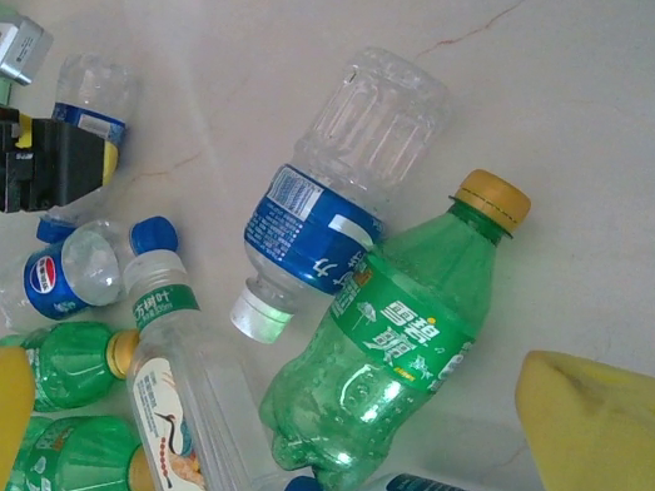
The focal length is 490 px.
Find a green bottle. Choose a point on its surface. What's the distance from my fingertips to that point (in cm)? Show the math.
Where the fingertips would meet: pixel (275, 374), depth ≈ 9.4 cm
Green bottle: pixel (402, 373), depth ≈ 20.0 cm
Forward = object depth − fingertip depth = 20.0 − 9.4 = 10.6 cm
Right of the fingertips ≈ 5.4 cm
Down from the fingertips ≈ 3.8 cm
Straight-line distance = √(forward² + right² + down²) = √(10.6² + 5.4² + 3.8²) = 12.5 cm
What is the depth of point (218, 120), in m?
0.370
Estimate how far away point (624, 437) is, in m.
0.067
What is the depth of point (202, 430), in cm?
24.2
